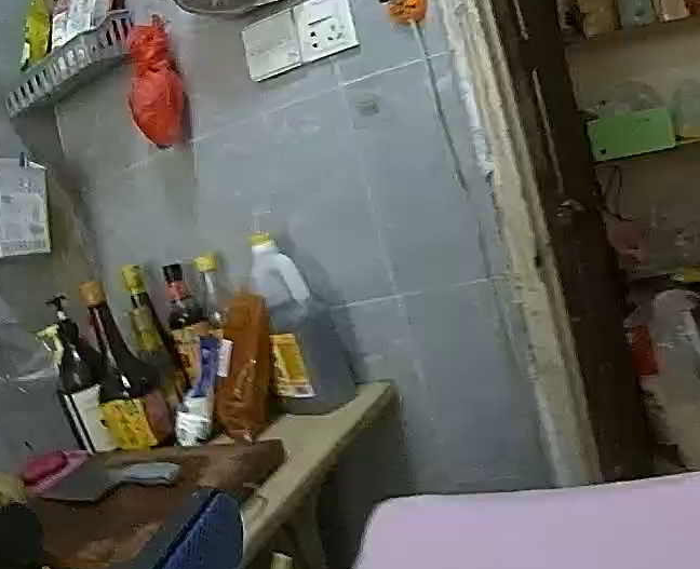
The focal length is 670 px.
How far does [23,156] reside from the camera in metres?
1.06

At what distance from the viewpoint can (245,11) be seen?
877 millimetres

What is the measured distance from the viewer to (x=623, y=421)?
154.3 cm

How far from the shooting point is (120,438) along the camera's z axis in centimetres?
93.3

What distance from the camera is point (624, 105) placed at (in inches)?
73.44

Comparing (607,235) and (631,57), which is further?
(631,57)

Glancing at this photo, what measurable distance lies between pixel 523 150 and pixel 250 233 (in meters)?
0.42

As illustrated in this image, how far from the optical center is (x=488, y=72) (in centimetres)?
79.8

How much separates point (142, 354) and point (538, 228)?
618 millimetres

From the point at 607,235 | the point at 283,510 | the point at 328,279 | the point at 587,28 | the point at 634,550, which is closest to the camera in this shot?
the point at 634,550

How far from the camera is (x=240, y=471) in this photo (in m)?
0.72

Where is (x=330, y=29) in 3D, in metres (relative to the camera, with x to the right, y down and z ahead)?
(-0.039, -0.339, 0.850)

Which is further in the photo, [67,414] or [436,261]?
[67,414]

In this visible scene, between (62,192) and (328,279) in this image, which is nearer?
(328,279)

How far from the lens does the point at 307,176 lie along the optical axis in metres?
0.93

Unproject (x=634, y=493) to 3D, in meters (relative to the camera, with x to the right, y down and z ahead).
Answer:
(0.221, 0.169, 0.476)

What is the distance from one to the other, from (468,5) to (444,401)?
1.776 feet

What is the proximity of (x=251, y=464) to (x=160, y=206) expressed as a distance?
50.2cm

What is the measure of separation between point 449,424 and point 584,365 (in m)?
0.22

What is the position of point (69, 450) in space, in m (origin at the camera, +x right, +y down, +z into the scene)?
(-0.482, 0.265, 1.020)

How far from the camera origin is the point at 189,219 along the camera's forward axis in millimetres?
1037

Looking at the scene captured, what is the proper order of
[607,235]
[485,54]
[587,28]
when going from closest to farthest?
1. [485,54]
2. [607,235]
3. [587,28]

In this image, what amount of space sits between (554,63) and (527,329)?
3.191ft
